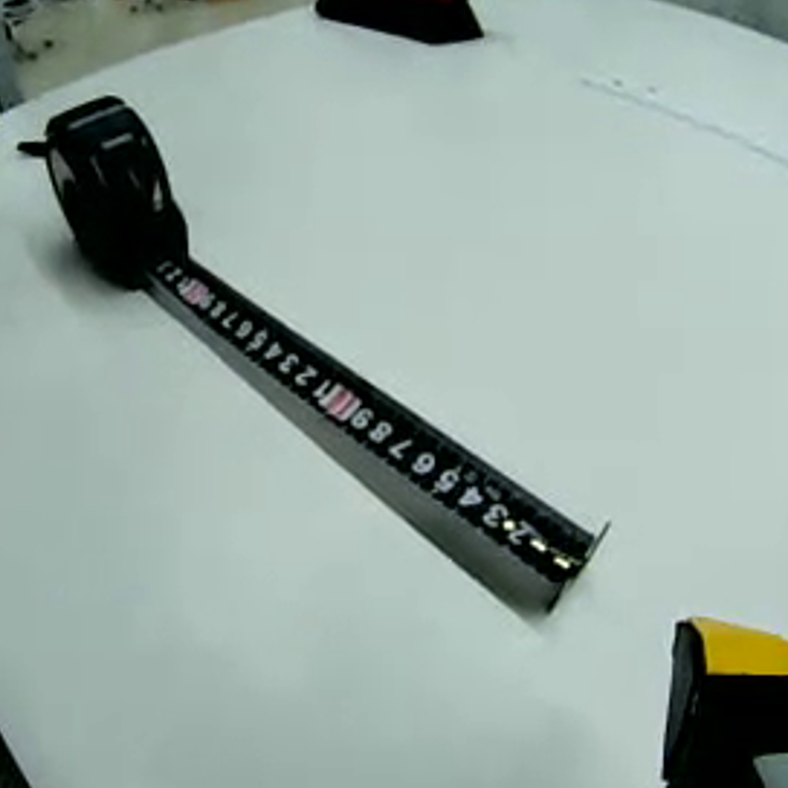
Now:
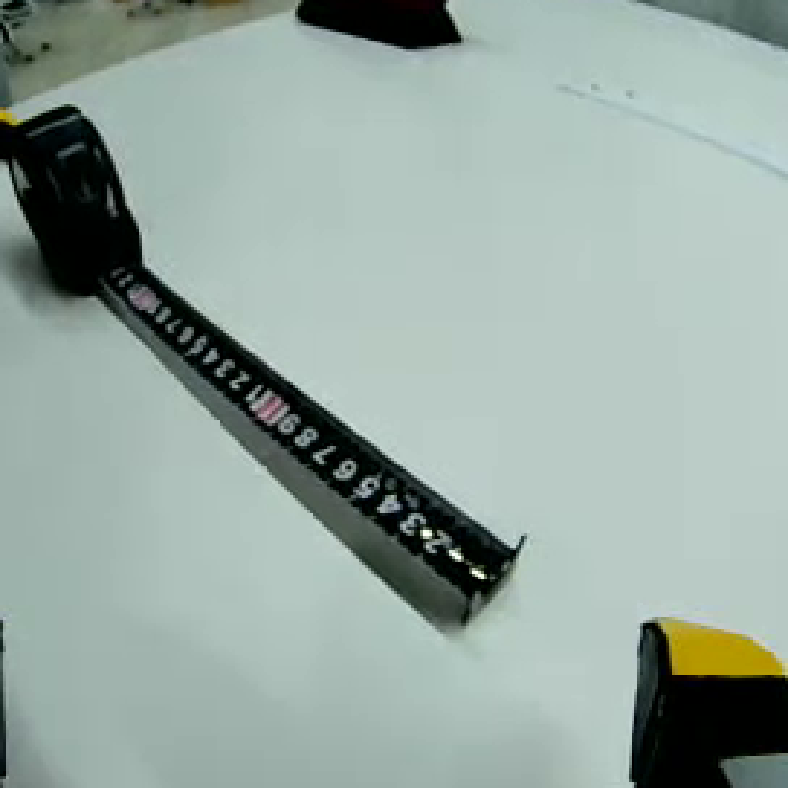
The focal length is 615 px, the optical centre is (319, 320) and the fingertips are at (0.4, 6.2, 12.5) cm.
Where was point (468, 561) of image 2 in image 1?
[551, 550]
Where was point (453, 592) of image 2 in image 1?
[540, 580]
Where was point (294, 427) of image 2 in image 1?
[367, 421]
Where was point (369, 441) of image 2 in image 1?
[446, 435]
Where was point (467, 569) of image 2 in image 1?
[551, 558]
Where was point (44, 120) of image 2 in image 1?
[86, 111]
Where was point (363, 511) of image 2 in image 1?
[446, 504]
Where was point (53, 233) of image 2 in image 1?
[94, 226]
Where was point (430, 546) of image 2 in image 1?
[514, 536]
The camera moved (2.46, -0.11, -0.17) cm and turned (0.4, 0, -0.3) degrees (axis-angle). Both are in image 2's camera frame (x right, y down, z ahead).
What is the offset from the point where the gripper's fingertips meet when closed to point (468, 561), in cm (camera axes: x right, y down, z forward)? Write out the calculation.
In image 1: (551, 550)
Lens distortion: too large to triangulate
Depth ≈ 16.3 cm
Right of the camera ≈ 4.3 cm
Down from the camera ≈ 6.9 cm
From the fingertips = (right, down, depth) − fingertips = (4.3, 6.9, 16.3) − (0.4, 6.2, 12.5) = (3.9, 0.7, 3.8) cm
Between the fingers? no
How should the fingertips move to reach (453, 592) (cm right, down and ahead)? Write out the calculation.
In image 1: (540, 580)
Lens distortion: too large to triangulate
Depth ≈ 16.1 cm
Right of the camera ≈ 3.8 cm
Down from the camera ≈ 7.8 cm
From the fingertips = (right, down, depth) − fingertips = (3.8, 7.8, 16.1) − (0.4, 6.2, 12.5) = (3.4, 1.6, 3.6) cm
Between the fingers? no
